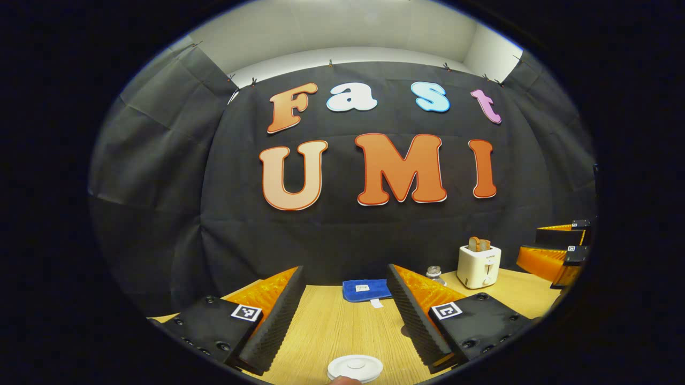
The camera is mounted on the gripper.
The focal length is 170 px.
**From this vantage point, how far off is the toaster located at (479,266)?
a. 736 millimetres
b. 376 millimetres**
b

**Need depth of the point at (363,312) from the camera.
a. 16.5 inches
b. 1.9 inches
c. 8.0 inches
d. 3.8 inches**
a

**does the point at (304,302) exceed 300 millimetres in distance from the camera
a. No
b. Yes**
b

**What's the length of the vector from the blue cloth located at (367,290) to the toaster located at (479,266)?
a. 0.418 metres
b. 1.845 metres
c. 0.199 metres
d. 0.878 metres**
a

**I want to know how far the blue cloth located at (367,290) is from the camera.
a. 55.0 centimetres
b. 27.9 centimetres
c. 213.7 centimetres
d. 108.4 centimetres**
a

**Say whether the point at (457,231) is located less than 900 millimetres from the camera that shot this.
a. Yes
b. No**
a

